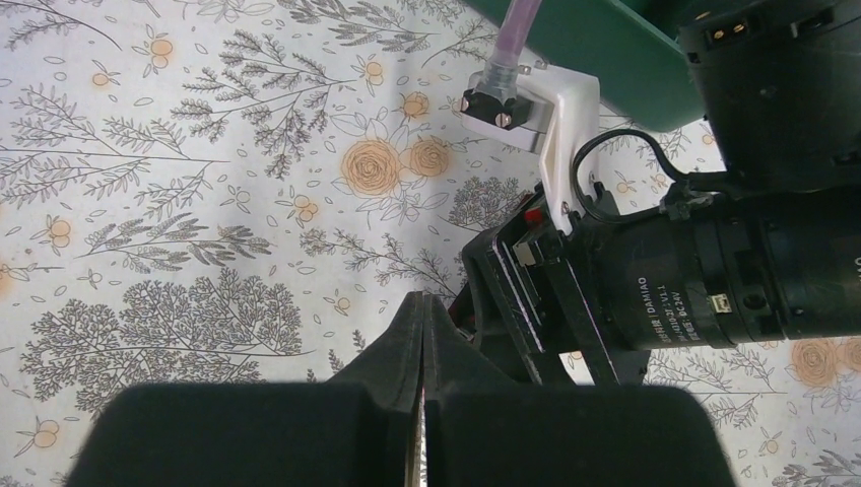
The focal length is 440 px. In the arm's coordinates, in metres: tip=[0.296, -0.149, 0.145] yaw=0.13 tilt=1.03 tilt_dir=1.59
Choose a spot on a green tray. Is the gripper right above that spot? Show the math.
Green tray: at (605, 38)
Going straight down, the gripper lands at: (392, 307)
Offset right in the picture ≈ 0.128 m
Offset up in the picture ≈ 0.169 m
Picture right, in the arm's axes = (cos(yaw), sin(yaw)) = (cos(0.13), sin(0.13)) = (0.992, 0.130)
Picture up, in the arm's axes = (-sin(yaw), cos(yaw)) = (-0.130, 0.992)
Move = offset right × picture right + offset up × picture up = 0.128 × (0.992, 0.130) + 0.169 × (-0.130, 0.992) = (0.105, 0.184) m
Target = tip + move = (0.296, -0.149) + (0.105, 0.184) = (0.401, 0.035) m
Distance to move = √(0.105² + 0.184²) = 0.212 m
Lined up (within 0.02 m)? 0.212 ≥ 0.02, so no
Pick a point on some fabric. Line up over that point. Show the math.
Fabric: at (252, 185)
Going straight down, the gripper lands at: (392, 307)
Offset right in the picture ≈ -0.092 m
Offset up in the picture ≈ 0.078 m
Picture right, in the arm's axes = (cos(yaw), sin(yaw)) = (cos(0.13), sin(0.13)) = (0.992, 0.130)
Picture up, in the arm's axes = (-sin(yaw), cos(yaw)) = (-0.130, 0.992)
Move = offset right × picture right + offset up × picture up = -0.092 × (0.992, 0.130) + 0.078 × (-0.130, 0.992) = (-0.101, 0.065) m
Target = tip + move = (0.296, -0.149) + (-0.101, 0.065) = (0.195, -0.084) m
Distance to move = √((-0.101)² + 0.065²) = 0.120 m
Lined up before moving (within 0.02 m)? 0.120 ≥ 0.02, so no
